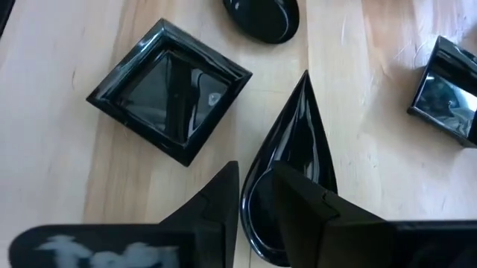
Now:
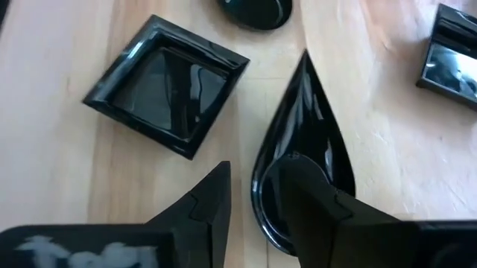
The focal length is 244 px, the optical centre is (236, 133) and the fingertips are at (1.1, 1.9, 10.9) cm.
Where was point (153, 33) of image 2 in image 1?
[160, 35]
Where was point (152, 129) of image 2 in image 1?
[151, 132]
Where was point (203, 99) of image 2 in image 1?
[201, 105]
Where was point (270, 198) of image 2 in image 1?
[256, 213]
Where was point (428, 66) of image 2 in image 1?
[420, 95]
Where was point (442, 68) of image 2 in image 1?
[433, 98]
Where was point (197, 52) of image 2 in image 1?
[200, 58]
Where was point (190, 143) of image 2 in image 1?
[187, 149]
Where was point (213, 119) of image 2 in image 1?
[214, 126]
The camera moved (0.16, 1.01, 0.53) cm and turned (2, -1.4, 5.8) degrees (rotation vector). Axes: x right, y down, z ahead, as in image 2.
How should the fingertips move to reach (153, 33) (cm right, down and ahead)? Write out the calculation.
Same point in image 1: (160, 35)
Lens distortion: small
With the camera's turn undone = (160, 35) rotated by (-2, 1.4, -5.8) degrees = (159, 53)
Disparity in y = 53 − 33 = 20 px
Pixels from centre = 53 − 133 = -80 px
Depth = (focal length × move down − pixels from centre × move ahead) ÷ disparity = (244 × 1.01 − (-80) × 0.53) ÷ 20 = (246.44 − (-42.4)) ÷ 20 = 288.84 ÷ 20 = 14.4 cm
Right of the camera = (x − centre x) × depth ÷ focal length = (153 − 236) × 14.4 ÷ 244 = -4.9 cm
Down from the camera = (y − centre y) × depth ÷ focal length = (33 − 133) × 14.4 ÷ 244 = -5.9 cm
From the fingertips = (right, down, depth) − fingertips = (-4.9, -5.9, 14.4) − (1.1, 1.9, 10.9) = (-6.0, -7.8, 3.5) cm
Between the fingers? no
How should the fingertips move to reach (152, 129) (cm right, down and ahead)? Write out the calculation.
Same point in image 1: (151, 132)
Lens distortion: small
With the camera's turn undone = (151, 132) rotated by (-2, 1.4, -5.8) degrees = (158, 149)
Disparity in y = 149 − 129 = 20 px
Pixels from centre = 149 − 133 = 16 px
Depth = (focal length × move down − pixels from centre × move ahead) ÷ disparity = (244 × 1.01 − 16 × 0.53) ÷ 20 = (246.44 − 8.48) ÷ 20 = 237.96 ÷ 20 = 11.9 cm
Right of the camera = (x − centre x) × depth ÷ focal length = (152 − 236) × 11.9 ÷ 244 = -4.1 cm
Down from the camera = (y − centre y) × depth ÷ focal length = (129 − 133) × 11.9 ÷ 244 = -0.2 cm
From the fingertips = (right, down, depth) − fingertips = (-4.1, -0.2, 11.9) − (1.1, 1.9, 10.9) = (-5.2, -2.1, 1.0) cm
Between the fingers? no
